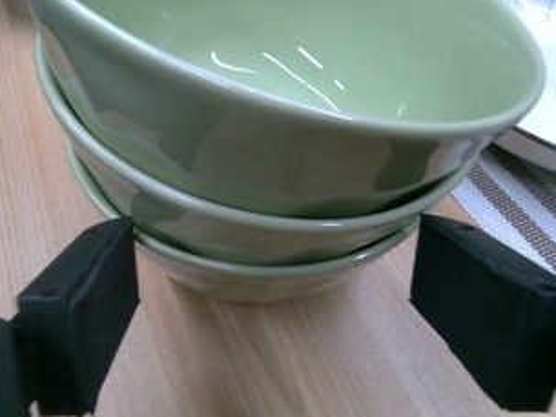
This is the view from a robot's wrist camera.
The surface at (536, 24): less than 20 inches from camera? Write 1 for yes and 0 for no.
Answer: 1
The surface at (95, 110): less than 2 inches from camera? Write 1 for yes and 0 for no.
Answer: 0
The surface at (181, 223): less than 9.1 inches from camera? Write 1 for yes and 0 for no.
Answer: 1
The surface at (522, 139): less than 4 inches from camera? Write 1 for yes and 0 for no.
Answer: 0
The surface at (323, 24): less than 9.8 inches from camera? Write 1 for yes and 0 for no.
Answer: 1
The surface at (496, 157): less than 10 inches from camera? Write 1 for yes and 0 for no.
Answer: 1
